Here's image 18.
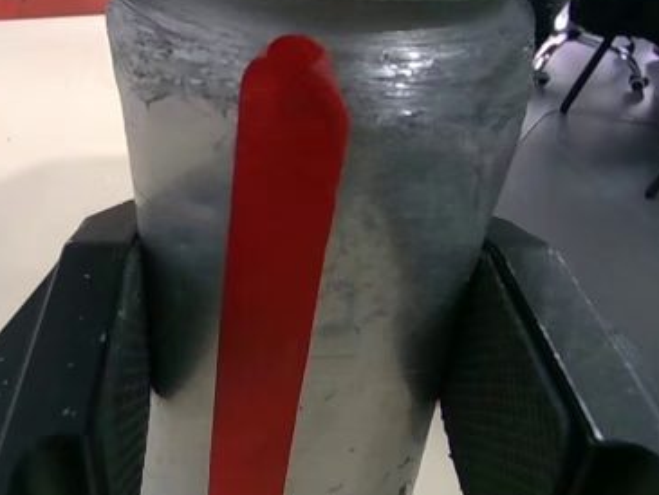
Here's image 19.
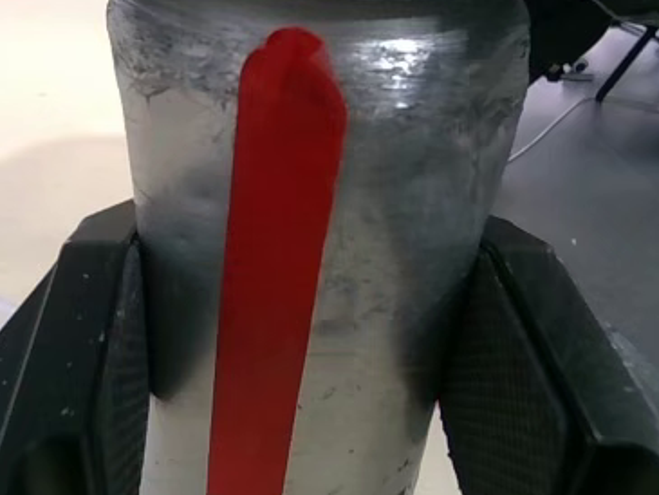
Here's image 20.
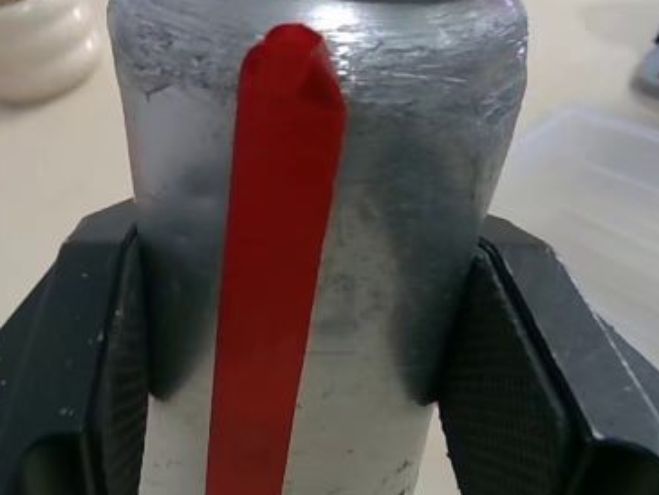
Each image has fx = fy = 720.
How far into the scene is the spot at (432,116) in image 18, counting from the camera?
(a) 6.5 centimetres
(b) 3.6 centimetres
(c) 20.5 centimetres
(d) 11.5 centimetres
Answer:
a
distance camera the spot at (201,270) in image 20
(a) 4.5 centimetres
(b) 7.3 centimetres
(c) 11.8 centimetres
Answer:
b
